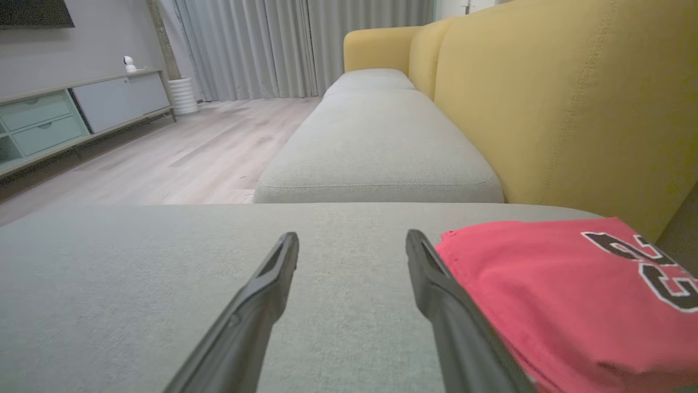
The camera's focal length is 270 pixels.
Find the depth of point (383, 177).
Its depth is about 563mm.
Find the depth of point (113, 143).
Its depth is about 2273mm.
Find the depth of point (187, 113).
Its depth is about 3049mm.
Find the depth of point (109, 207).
Its depth is about 466mm.
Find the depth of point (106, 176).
Its depth is about 1624mm.
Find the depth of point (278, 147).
Its depth is about 1876mm.
